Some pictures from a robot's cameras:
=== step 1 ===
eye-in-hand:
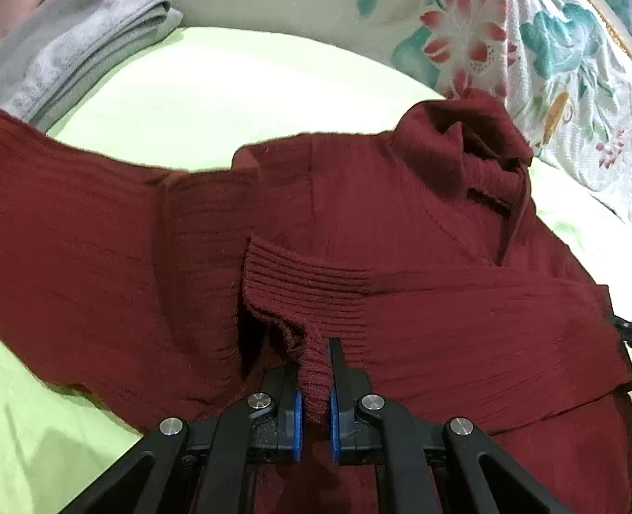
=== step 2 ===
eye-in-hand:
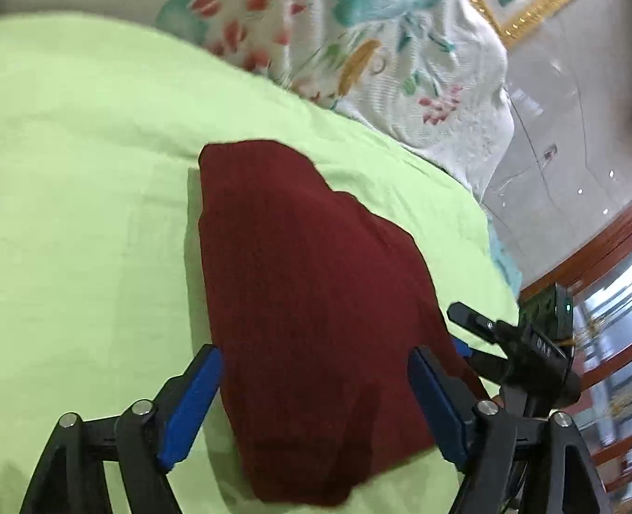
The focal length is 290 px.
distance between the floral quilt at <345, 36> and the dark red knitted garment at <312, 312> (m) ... 0.41
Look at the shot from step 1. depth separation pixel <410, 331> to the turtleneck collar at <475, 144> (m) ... 0.13
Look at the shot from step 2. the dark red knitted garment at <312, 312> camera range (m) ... 0.17
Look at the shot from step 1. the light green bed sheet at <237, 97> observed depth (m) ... 0.23
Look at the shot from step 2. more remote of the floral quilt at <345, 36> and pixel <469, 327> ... floral quilt at <345, 36>
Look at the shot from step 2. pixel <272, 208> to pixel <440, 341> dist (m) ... 0.17
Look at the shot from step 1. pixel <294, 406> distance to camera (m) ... 0.08
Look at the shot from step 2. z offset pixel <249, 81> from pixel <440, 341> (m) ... 0.13
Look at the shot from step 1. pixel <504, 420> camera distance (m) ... 0.13
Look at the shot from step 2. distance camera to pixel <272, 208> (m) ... 0.19
